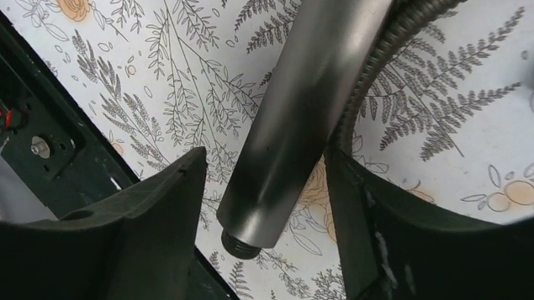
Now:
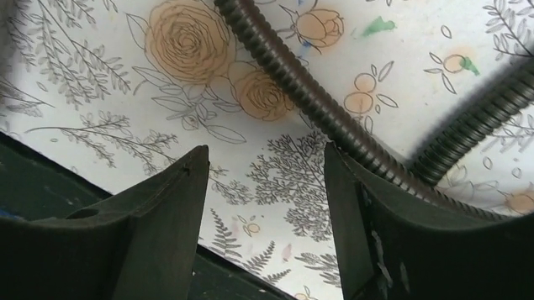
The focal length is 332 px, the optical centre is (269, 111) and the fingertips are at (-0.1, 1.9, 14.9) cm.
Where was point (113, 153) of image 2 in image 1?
[211, 220]
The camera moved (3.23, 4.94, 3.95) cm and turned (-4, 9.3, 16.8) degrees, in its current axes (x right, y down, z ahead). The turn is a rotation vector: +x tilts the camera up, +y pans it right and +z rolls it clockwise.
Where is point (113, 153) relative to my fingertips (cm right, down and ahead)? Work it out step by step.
Match in image 1: (211, 220)
Lens distortion: small
With the camera's turn undone = (211, 220) rotated by (4, -9.3, -16.8) degrees = (188, 218)
Disparity in x = 188 − 113 = 75 px
Pixels from centre = 188 − 269 = -81 px
Depth = (focal length × move right − pixels from centre × move ahead) / disparity = (332 × 3.23 − (-81) × 3.95) / 75 = (1072.36 − (-319.95)) / 75 = 1392.31 / 75 = 18.6 cm
Right of the camera = (x − centre x) × depth / focal length = (113 − 269) × 18.6 / 332 = -8.7 cm
Down from the camera = (y − centre y) × depth / focal length = (153 − 111) × 18.6 / 332 = 2.4 cm
Offset = (right, down, depth) − fingertips = (-8.7, 2.4, 18.6) − (-0.1, 1.9, 14.9) = (-8.6, 0.5, 3.7) cm
Would closing now pinch that exact spot? no
